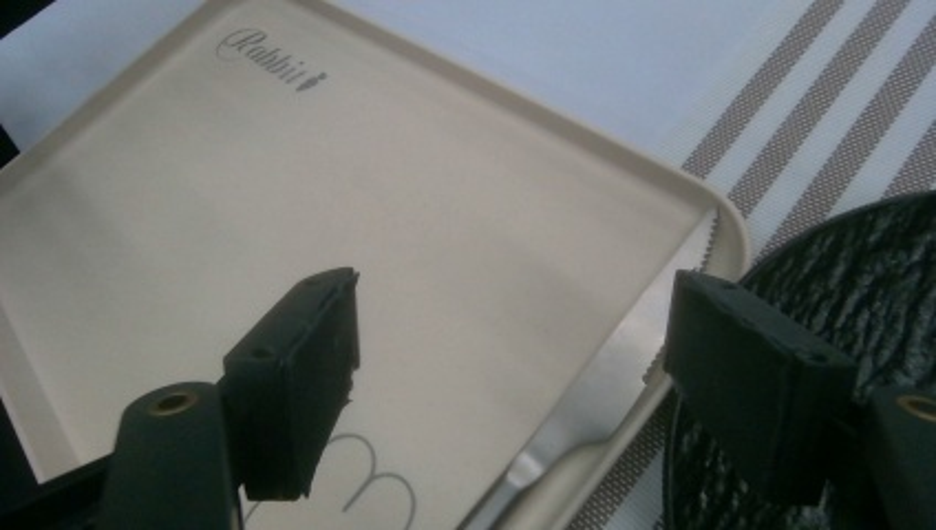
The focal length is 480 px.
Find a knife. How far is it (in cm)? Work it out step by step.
Position in the image: (583, 420)
Opposite edges: (585, 365), (632, 402)
Apparent size = √((632 - 585)² + (402 - 365)²) = 60 px
Physical size ≈ 2.0 cm
Depth = focal length × physical size / apparent size = 480 × 2.0 / 60 = 16.0 cm
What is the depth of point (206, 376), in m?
0.216
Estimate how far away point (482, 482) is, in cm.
17.1
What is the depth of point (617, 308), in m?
0.186
